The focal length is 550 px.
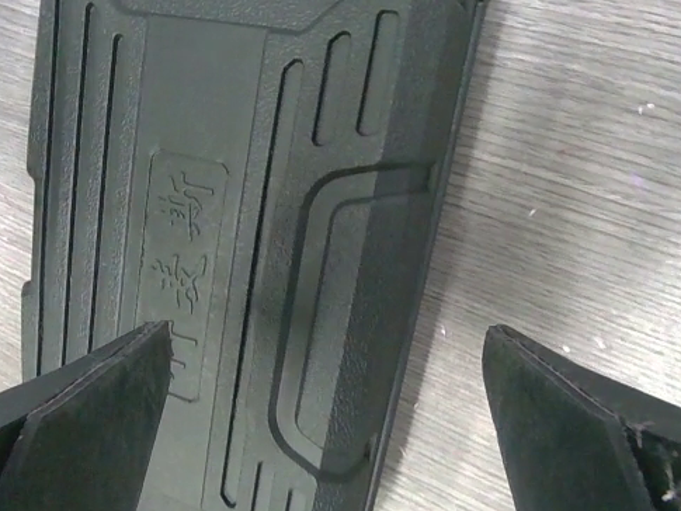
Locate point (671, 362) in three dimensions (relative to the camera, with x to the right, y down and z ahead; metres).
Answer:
(0.113, 0.037, 0.187)

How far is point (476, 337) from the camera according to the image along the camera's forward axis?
8.28 inches

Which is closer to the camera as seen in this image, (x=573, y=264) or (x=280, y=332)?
(x=280, y=332)

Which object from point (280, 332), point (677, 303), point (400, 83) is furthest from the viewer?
point (677, 303)

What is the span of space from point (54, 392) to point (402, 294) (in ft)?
0.324

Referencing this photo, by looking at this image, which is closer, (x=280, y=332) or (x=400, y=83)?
(x=400, y=83)

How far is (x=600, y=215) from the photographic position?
7.44 inches

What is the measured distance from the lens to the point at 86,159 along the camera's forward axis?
180mm

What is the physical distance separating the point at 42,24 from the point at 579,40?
0.177 metres

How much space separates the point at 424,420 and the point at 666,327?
0.094m

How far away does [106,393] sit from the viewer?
107mm

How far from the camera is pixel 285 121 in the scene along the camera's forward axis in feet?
0.509

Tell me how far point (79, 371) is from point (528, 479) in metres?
0.094

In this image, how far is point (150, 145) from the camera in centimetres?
17.1

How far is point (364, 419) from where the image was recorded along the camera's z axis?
0.546 ft

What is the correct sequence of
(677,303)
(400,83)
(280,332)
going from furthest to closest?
(677,303) > (280,332) > (400,83)

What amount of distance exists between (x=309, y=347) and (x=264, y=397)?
0.023 metres

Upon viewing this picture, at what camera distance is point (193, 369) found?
177 mm

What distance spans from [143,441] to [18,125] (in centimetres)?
22.1

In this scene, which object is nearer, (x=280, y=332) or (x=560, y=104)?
(x=280, y=332)

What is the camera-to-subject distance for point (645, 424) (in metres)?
0.078

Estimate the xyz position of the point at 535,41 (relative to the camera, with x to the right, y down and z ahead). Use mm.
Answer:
(66, -73, 189)

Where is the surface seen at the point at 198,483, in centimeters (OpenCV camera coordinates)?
(-4.8, 7.7, 18.3)
